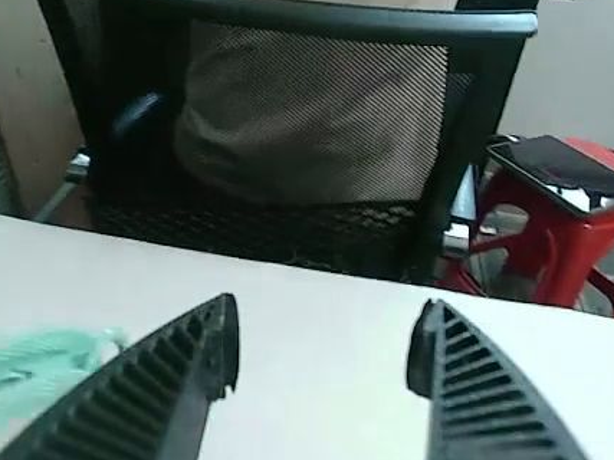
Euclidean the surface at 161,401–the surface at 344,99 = 61 centimeters
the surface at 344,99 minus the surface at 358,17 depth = 10 centimeters
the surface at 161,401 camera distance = 11 centimeters
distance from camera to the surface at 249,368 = 43 centimeters
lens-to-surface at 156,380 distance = 11 centimeters
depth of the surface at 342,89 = 69 centimeters
